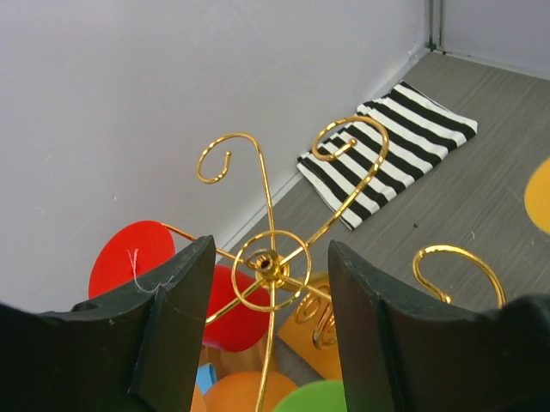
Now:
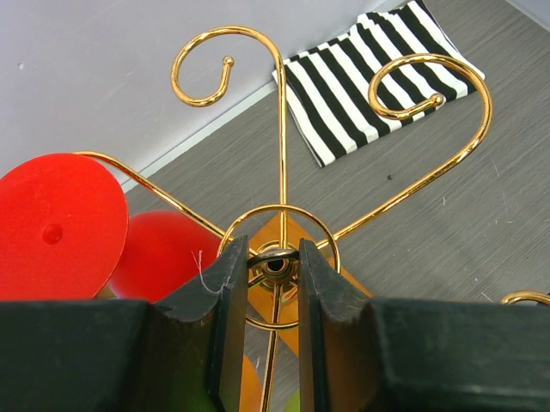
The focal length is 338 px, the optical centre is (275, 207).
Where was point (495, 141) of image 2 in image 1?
[507, 171]
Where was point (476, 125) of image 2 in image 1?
[483, 163]
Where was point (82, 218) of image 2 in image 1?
[153, 257]
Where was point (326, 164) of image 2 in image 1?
[356, 226]
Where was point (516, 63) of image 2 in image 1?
[504, 105]
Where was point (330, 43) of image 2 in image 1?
[339, 132]
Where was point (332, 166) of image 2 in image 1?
[361, 228]
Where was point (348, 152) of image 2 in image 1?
[372, 212]
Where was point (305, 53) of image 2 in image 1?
[320, 145]
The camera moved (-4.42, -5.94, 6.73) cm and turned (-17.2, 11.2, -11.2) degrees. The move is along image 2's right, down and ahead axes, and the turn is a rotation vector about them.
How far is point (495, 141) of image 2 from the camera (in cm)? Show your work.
Same point in image 1: (507, 171)
Lens distortion: small
Corrected for the turn = (507, 171) rotated by (17.2, -11.2, 11.2) degrees = (442, 111)
Disparity in x = 442 - 495 = -53 px
Pixels from centre = 442 - 275 = 167 px
Depth = (focal length · move right - pixels from centre · move ahead) / disparity = (338 · (-4.42) - 167 · 6.73) / (-53) = (-1493.96 - 1123.91) / (-53) = -2617.87 / (-53) = 49.4 cm
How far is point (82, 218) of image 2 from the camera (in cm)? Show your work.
Same point in image 1: (153, 257)
Lens distortion: small
Corrected for the turn = (153, 257) rotated by (17.2, -11.2, 11.2) degrees = (71, 120)
Disparity in y = 120 - 218 = -98 px
Pixels from centre = 120 - 207 = -87 px
Depth = (focal length · move down - pixels from centre · move ahead) / disparity = (338 · (-5.94) - (-87) · 6.73) / (-98) = (-2007.72 - (-585.51)) / (-98) = -1422.21 / (-98) = 14.5 cm
